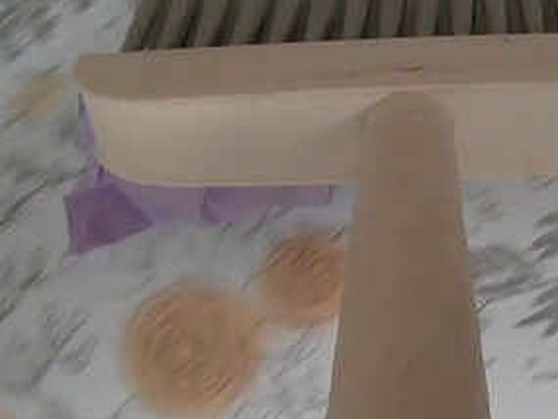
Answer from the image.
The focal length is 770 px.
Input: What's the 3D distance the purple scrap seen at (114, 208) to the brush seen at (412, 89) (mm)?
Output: about 109 mm
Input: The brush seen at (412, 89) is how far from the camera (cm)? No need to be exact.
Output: about 17 cm
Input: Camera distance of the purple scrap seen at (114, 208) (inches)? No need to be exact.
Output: about 9 in
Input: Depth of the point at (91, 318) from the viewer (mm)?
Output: about 234 mm
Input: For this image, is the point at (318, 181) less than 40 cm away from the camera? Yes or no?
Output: yes
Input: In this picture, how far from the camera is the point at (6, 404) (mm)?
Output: about 235 mm
